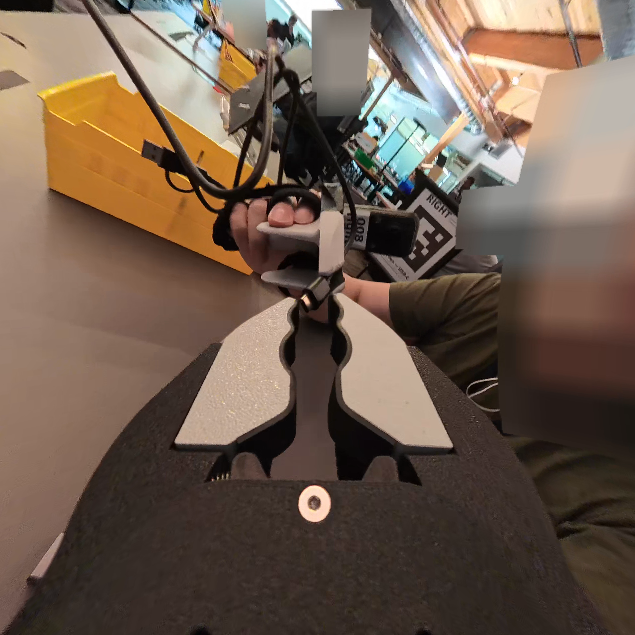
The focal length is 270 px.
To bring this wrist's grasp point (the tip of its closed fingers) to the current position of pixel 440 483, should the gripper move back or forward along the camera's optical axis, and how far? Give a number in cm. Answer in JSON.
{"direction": "back", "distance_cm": 8.8}

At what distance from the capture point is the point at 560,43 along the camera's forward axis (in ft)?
11.218

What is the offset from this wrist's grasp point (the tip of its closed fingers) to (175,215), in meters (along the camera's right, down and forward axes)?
(-0.191, -0.129, 0.216)

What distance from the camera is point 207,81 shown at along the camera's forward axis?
1390mm

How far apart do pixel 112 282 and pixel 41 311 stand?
71mm

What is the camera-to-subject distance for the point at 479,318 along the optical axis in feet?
1.347

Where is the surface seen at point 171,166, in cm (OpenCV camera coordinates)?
(-13.5, -13.9, 24.5)

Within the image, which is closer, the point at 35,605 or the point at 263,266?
the point at 35,605

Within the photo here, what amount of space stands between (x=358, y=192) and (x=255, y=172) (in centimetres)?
498.6

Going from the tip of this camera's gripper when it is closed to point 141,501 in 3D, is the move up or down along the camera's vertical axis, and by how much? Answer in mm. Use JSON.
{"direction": "down", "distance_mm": 45}

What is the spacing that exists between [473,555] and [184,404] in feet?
0.227

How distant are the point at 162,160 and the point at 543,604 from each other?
317mm

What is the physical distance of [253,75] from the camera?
172.9cm

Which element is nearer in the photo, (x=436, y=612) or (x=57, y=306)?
(x=436, y=612)

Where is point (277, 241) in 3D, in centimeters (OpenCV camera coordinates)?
(-3.4, -6.6, 23.0)

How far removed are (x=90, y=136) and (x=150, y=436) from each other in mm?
368

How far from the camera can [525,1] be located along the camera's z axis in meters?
3.429

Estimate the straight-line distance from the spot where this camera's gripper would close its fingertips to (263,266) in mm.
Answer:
134

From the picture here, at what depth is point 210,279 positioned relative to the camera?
39.4cm

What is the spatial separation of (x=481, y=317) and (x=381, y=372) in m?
0.399

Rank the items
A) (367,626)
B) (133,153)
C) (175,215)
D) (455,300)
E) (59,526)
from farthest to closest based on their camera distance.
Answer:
(455,300), (175,215), (133,153), (59,526), (367,626)

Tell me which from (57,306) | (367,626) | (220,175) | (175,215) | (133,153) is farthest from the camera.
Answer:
(220,175)

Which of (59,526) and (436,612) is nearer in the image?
(436,612)

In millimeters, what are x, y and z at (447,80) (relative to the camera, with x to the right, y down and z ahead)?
(2337, -4249, 4784)

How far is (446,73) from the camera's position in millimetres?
4654

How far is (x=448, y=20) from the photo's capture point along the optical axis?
4134 millimetres

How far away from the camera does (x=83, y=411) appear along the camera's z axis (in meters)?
0.207
